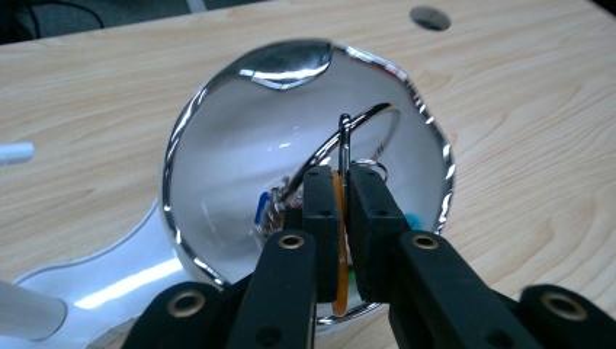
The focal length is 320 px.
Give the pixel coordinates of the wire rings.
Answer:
(363, 124)

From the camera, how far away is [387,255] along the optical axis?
8.0 cm

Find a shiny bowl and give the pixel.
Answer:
(218, 181)

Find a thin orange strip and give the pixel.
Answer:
[342, 275]
